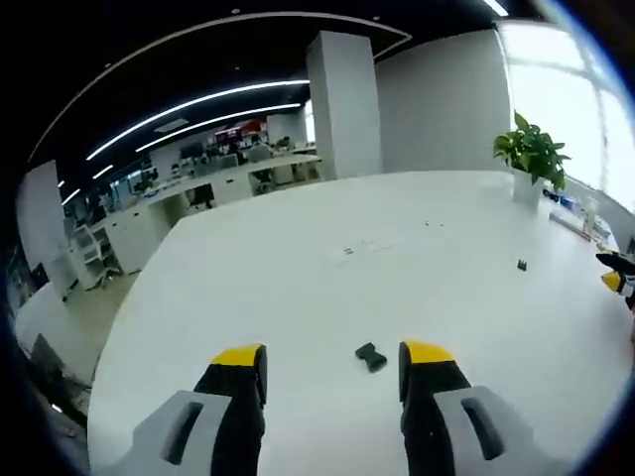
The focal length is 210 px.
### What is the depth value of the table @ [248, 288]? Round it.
approximately 30 cm

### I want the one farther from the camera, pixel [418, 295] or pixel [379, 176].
pixel [379, 176]

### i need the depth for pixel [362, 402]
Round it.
approximately 15 cm

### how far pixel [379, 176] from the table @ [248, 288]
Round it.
approximately 82 cm

